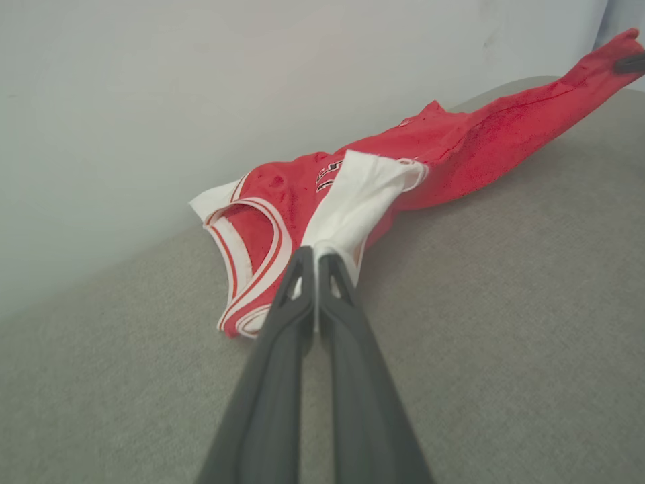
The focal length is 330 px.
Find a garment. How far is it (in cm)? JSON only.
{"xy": [274, 200], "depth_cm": 35.6}
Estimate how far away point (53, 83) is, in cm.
38.8
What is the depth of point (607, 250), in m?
0.267
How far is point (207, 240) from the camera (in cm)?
36.4
